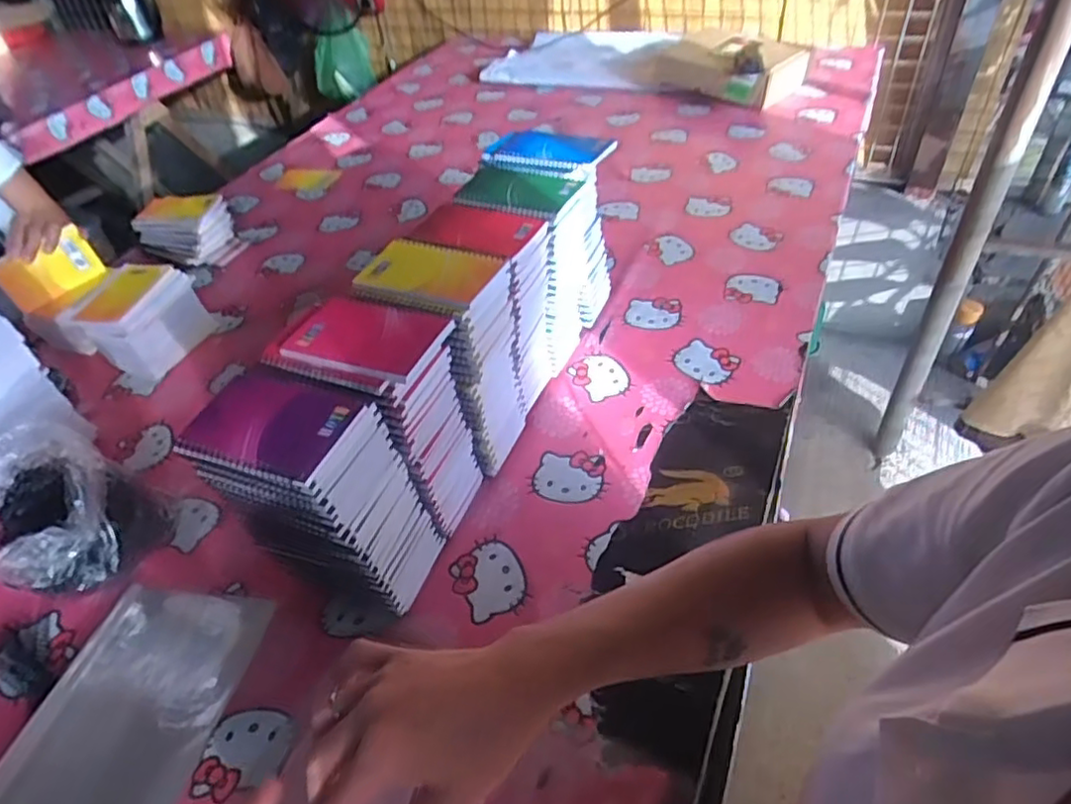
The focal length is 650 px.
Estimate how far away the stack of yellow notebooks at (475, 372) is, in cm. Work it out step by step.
Edge pixels: (390, 241), (524, 427)
Actual size ~ 24.8 cm
Apparent size = sqrt((524 - 390)**2 + (427 - 241)**2) = 229 px
Distance = focal length * actual size / apparent size = 650 * 24.8 / 229 = 70.4 cm
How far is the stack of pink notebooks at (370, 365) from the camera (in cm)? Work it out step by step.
Edge pixels: (309, 311), (483, 480)
Actual size ~ 24.2 cm
Apparent size = sqrt((483 - 309)**2 + (480 - 311)**2) = 243 px
Distance = focal length * actual size / apparent size = 650 * 24.2 / 243 = 64.7 cm
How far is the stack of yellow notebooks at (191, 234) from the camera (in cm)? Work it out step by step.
Edge pixels: (131, 224), (233, 224)
Actual size ~ 18.7 cm
Apparent size = 233 - 131 = 102 px
Distance = focal length * actual size / apparent size = 650 * 18.7 / 102 = 119.2 cm
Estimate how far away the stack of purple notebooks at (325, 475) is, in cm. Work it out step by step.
Edge pixels: (227, 383), (424, 580)
Actual size ~ 25.4 cm
Apparent size = sqrt((424 - 227)**2 + (580 - 383)**2) = 279 px
Distance = focal length * actual size / apparent size = 650 * 25.4 / 279 = 59.2 cm
